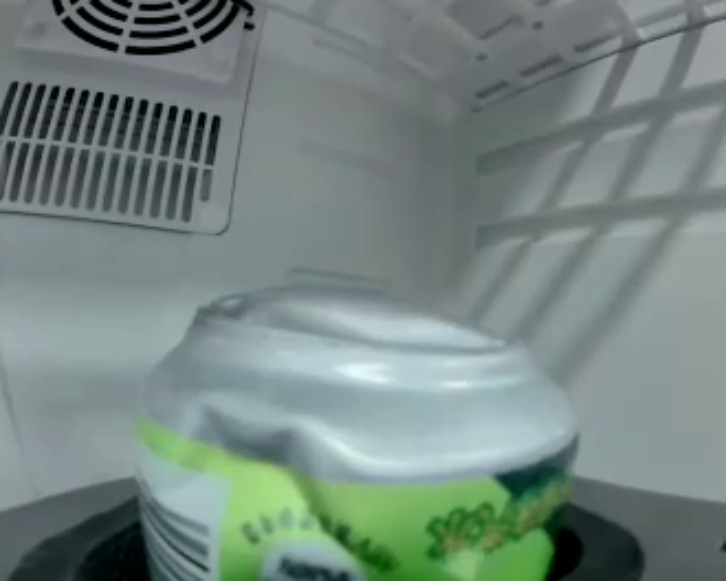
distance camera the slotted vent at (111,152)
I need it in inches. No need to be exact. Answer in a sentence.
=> The camera is separated from the slotted vent at (111,152) by 4 in.
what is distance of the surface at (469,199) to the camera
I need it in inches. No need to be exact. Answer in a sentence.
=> The surface at (469,199) is at a depth of 7 in.
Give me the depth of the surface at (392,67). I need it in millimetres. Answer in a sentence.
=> The distance between the lens and the surface at (392,67) is 168 mm.
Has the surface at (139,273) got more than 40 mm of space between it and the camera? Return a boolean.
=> true
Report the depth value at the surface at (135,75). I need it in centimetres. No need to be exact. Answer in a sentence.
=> The surface at (135,75) is at a depth of 9 cm.
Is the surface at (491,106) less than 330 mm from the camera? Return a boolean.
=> true
